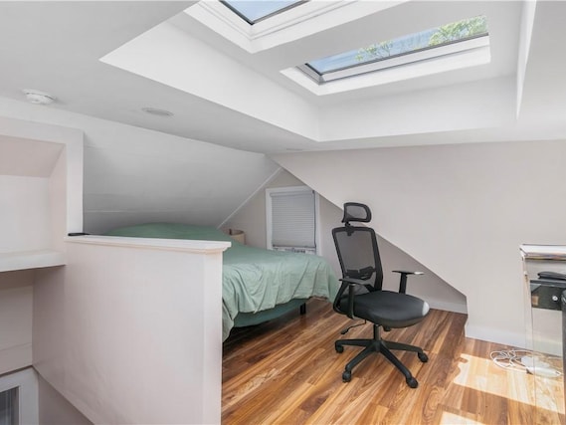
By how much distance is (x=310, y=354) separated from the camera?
8.55ft

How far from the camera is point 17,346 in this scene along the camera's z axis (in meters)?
2.61

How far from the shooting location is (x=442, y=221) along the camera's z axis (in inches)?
116

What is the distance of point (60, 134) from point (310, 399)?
2552 mm

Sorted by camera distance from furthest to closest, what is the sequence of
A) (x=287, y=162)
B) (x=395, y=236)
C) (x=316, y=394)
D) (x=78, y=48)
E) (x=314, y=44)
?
(x=287, y=162)
(x=395, y=236)
(x=316, y=394)
(x=314, y=44)
(x=78, y=48)

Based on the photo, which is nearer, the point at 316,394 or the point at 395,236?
the point at 316,394

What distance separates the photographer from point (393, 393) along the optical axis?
202 centimetres

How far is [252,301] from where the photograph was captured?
2.64m

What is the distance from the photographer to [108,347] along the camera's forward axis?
6.21ft

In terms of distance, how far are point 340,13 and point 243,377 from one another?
241 cm

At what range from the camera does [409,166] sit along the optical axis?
9.82ft

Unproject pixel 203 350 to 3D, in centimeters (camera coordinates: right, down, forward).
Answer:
(-36, 63, 142)

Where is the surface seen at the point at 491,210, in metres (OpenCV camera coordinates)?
(1.87, -0.02, 2.68)

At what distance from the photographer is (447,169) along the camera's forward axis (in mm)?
2821

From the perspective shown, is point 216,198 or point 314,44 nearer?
point 314,44

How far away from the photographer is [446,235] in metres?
2.94

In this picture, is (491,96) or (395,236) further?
(395,236)

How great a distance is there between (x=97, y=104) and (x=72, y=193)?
77 centimetres

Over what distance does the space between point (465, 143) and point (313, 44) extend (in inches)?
70.7

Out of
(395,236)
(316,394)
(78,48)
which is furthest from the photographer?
(395,236)

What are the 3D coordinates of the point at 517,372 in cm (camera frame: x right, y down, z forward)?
(175, 119, 221)

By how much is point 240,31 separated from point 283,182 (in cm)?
289

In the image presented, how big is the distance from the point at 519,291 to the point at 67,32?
353cm
